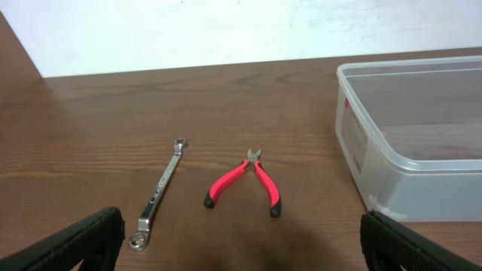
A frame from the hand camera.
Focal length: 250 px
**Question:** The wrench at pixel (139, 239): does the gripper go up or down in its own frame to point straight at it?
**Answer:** In gripper coordinates, pointing straight at the wrench at pixel (139, 239) requires the gripper to move down.

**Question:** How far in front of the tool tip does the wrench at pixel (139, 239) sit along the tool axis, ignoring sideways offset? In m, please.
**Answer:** Ignoring sideways offset, the wrench at pixel (139, 239) is ahead of the fingertips along the approach axis by 0.110 m.

